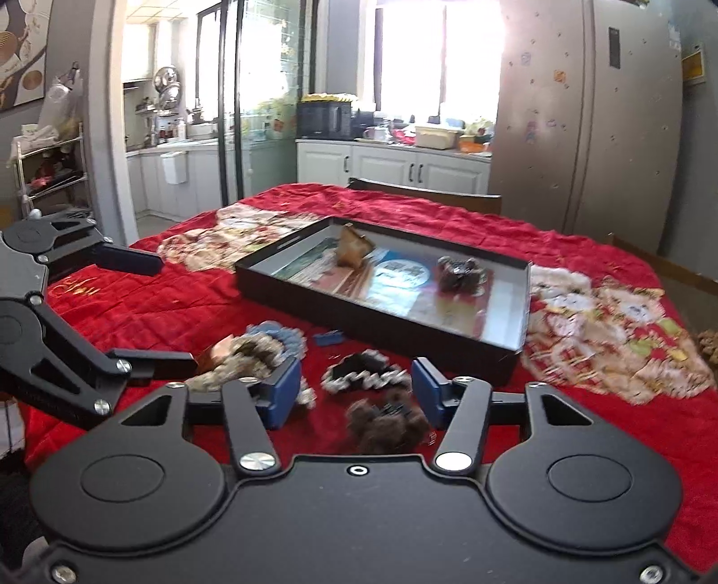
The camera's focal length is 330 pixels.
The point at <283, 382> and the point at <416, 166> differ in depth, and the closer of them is the point at <283, 382>.
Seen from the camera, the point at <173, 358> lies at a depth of 0.16 m.
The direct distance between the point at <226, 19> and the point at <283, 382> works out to 2.25 m.
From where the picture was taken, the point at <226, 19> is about 1.44 m away.
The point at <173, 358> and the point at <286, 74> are 2.54 m apart.
